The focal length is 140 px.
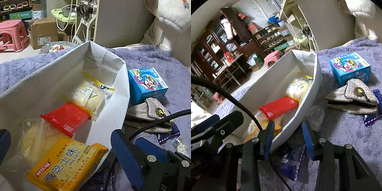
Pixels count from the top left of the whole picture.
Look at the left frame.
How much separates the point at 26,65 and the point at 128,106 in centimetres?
33.3

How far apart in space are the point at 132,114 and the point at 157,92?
3.97 inches

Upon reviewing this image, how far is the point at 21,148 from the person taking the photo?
182 millimetres

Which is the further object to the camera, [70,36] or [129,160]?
[70,36]

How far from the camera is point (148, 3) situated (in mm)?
548

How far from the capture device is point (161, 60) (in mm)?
541

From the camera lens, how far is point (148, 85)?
32.9cm

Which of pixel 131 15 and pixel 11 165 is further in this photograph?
pixel 131 15

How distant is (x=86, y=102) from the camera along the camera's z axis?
12.04 inches

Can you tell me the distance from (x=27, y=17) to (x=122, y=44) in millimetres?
1890

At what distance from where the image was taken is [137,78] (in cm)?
34.2

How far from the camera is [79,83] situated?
35.0 cm

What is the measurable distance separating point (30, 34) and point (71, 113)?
1.09 meters

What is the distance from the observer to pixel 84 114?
281 mm

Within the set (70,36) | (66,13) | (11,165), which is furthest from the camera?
(70,36)

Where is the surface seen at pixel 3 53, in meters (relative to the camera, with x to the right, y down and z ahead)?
(-0.864, -0.413, 1.048)

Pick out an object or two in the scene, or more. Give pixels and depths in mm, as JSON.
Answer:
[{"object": "white box", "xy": [10, 101], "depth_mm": 198}, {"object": "yellow packet", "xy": [67, 165], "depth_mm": 153}]

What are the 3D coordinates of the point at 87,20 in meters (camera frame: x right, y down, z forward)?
(-0.025, -0.404, 0.661)
